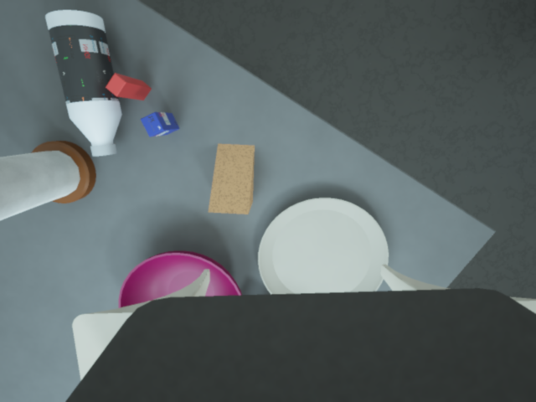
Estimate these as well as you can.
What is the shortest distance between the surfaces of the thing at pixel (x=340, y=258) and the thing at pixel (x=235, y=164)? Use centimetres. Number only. 3.8
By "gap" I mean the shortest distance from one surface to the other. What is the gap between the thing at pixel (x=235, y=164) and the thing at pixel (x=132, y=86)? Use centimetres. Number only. 11.5
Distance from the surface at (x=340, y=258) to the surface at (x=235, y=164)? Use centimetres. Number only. 21.1
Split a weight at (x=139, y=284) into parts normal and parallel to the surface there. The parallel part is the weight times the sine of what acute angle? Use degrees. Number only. 52
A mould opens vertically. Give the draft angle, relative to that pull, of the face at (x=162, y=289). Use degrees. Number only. 80
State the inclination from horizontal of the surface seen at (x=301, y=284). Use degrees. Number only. 0
